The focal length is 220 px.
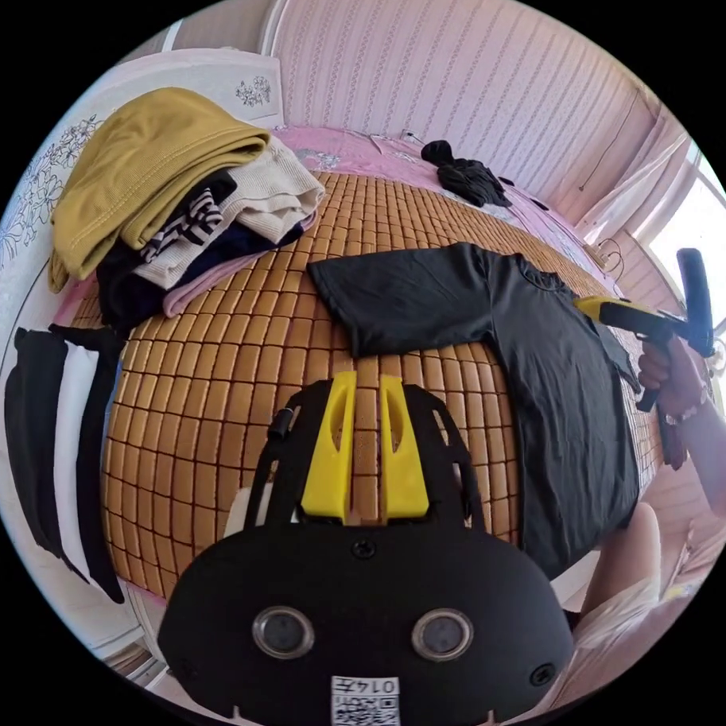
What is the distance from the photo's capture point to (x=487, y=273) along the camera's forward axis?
343mm

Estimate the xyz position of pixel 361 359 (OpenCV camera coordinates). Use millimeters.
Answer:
(-2, -4, 235)

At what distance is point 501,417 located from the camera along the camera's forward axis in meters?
0.231

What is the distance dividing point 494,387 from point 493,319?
111 millimetres

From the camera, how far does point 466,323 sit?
27.7 centimetres

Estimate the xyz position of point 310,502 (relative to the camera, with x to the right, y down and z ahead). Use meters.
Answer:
(-0.017, 0.043, 0.059)

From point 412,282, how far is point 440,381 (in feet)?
0.494

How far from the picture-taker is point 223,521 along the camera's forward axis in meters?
0.144

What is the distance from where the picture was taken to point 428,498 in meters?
0.060

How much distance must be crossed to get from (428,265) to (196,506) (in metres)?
0.423

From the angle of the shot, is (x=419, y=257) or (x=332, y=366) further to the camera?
(x=419, y=257)

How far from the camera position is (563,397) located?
26.4 centimetres

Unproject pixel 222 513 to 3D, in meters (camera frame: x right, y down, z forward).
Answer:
(-0.127, 0.131, 0.148)

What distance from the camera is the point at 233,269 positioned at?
0.259 m

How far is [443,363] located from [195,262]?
31.1 cm

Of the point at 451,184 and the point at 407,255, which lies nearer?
the point at 407,255

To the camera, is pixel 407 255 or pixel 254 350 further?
pixel 407 255

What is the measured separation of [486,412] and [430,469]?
0.660 ft

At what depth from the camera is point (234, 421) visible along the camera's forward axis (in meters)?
0.187

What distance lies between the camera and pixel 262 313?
244 millimetres

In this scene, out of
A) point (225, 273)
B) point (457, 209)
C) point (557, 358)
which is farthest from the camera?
point (457, 209)

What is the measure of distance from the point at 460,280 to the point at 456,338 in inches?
4.99

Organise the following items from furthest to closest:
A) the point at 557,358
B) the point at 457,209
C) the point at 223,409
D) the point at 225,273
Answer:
the point at 457,209, the point at 557,358, the point at 225,273, the point at 223,409
